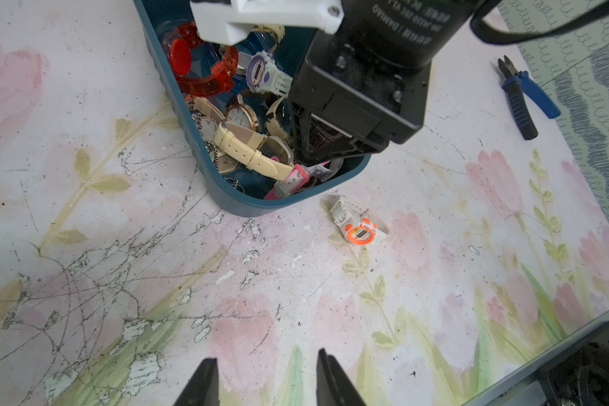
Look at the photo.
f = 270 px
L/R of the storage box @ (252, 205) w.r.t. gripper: left
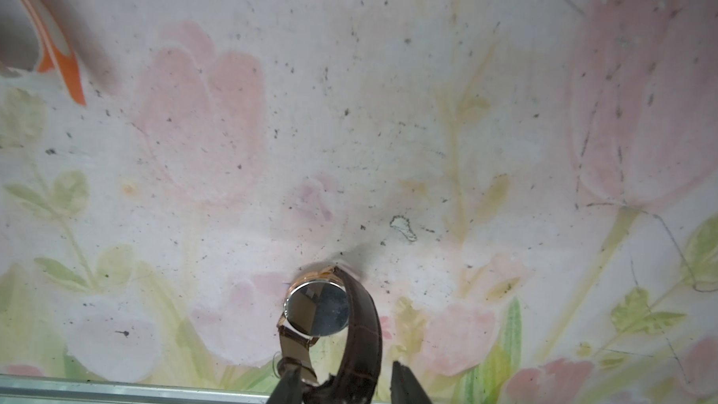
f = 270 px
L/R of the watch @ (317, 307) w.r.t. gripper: left
